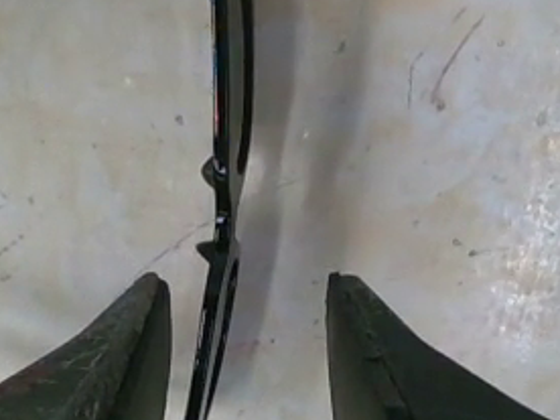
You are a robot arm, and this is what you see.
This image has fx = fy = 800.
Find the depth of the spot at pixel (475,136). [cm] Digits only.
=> 21.7
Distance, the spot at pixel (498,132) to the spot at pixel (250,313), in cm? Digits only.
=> 9.0
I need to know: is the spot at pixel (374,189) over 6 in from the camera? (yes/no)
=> yes
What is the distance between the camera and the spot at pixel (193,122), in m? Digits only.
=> 0.228
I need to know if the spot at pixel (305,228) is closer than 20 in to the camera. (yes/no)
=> yes
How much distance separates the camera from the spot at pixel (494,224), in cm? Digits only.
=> 22.4
